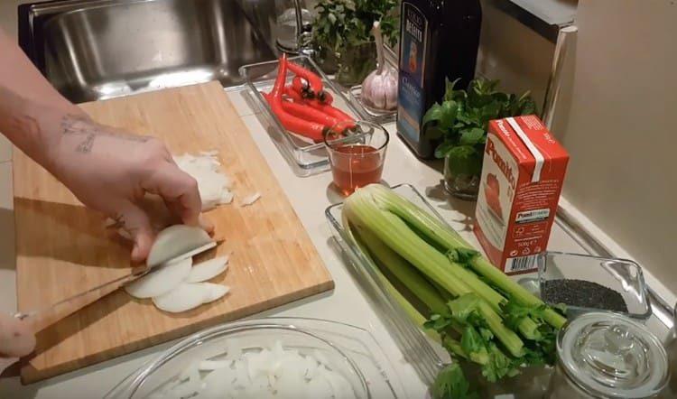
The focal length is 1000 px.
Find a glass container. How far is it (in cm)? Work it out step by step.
Position in the image: (284, 138)
Edge pixels: (264, 62), (322, 171)
Span in the image = √((322 - 264)² + (171 - 62)²) = 123 px
Actual span ≈ 13.7 cm
Distance from the camera = focal length · actual span / span in the image = 1000 · 13.7 / 123 = 111.4 cm
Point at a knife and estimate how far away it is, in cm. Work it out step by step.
Position in the image: (96, 293)
Edge pixels: (20, 319), (220, 241)
Span in the image = √((220 - 20)² + (319 - 241)²) = 215 px
Actual span ≈ 18.4 cm
Distance from the camera = focal length · actual span / span in the image = 1000 · 18.4 / 215 = 85.6 cm
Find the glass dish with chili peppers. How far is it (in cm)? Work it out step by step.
Position in the image: (298, 108)
Edge pixels: (271, 60), (329, 169)
Span in the image = √((329 - 271)² + (169 - 60)²) = 123 px
Actual span ≈ 14.0 cm
Distance from the camera = focal length · actual span / span in the image = 1000 · 14.0 / 123 = 113.8 cm
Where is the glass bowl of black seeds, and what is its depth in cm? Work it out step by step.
Position in the image: (592, 284)
Edge pixels: (538, 273), (647, 296)
Span in the image = √((647 - 538)² + (296 - 273)²) = 111 px
Actual span ≈ 9.6 cm
Distance from the camera = focal length · actual span / span in the image = 1000 · 9.6 / 111 = 86.5 cm
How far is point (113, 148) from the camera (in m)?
0.900
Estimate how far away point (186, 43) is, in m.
1.423
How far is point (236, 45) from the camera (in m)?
1.438
